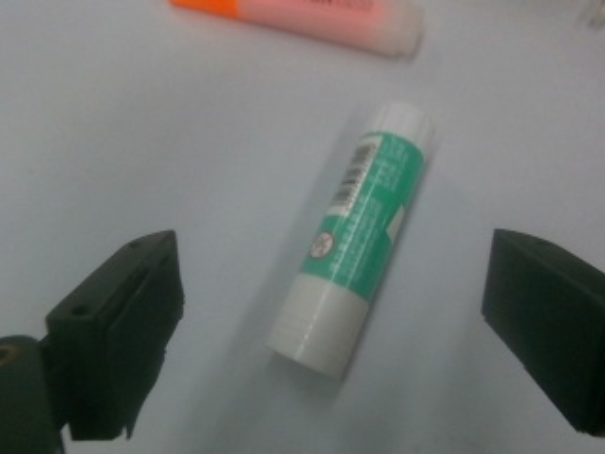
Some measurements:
Is pixel 84,61 or the green label at 356,231 the nearer one?
[a] pixel 84,61 [b] the green label at 356,231

b

Taking 0.08 m as the threshold, is pixel 418,95 beyond it from the camera?
[a] No [b] Yes

b

Give me the depth of pixel 373,176.
[a] 0.254 m [b] 0.869 m [c] 0.137 m [d] 0.470 m

c

Need depth of pixel 101,297 from the camera.
[a] 0.046 m [b] 0.067 m

b

Give me the range from the camera to pixel 258,403.
[a] 0.030 m [b] 0.064 m [c] 0.014 m [d] 0.138 m

d

Give me the depth of pixel 439,209.
[a] 0.246 m [b] 0.379 m [c] 0.584 m [d] 0.159 m

d

At what distance from the camera does pixel 297,246 appear?
[a] 0.108 m [b] 0.156 m

b

From pixel 84,61, how far is the green label at 356,231?
[a] 0.154 m [b] 0.087 m

a

